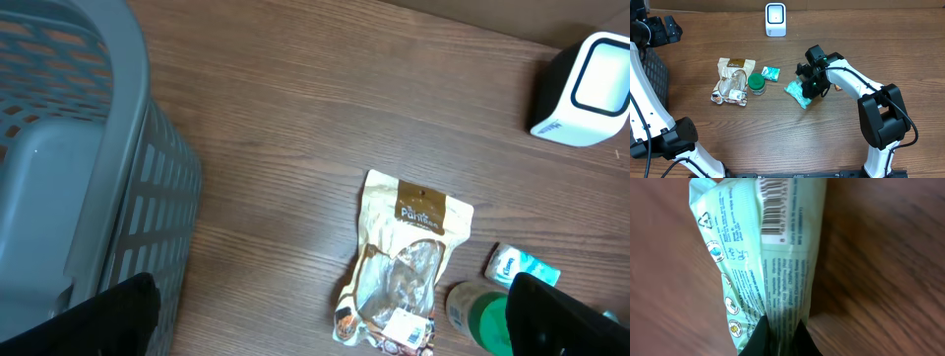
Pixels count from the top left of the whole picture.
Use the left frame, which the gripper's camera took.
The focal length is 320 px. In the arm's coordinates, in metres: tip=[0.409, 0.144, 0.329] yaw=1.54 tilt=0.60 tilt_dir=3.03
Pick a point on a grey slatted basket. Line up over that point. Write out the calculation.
Grey slatted basket: pixel (69, 178)
Spot straight below the gripper: (299, 240)
Offset right in the image ≈ -0.295 m
Offset up in the image ≈ 0.074 m
Image right, in the arm's axes = (cos(yaw), sin(yaw)) = (cos(1.54), sin(1.54)) = (0.031, 1.000)
Image up, in the arm's axes = (-sin(yaw), cos(yaw)) = (-1.000, 0.031)
Move = offset right * image right + offset up * image up = -0.295 * (0.031, 1.000) + 0.074 * (-1.000, 0.031) = (-0.083, -0.293) m
New position = tip + move = (0.409, 0.144) + (-0.083, -0.293) = (0.326, -0.149) m
Length of the move = sqrt((-0.083)^2 + (-0.293)^2) = 0.305 m
Lined up before the move (within 0.02 m)? 0.305 >= 0.02, so no
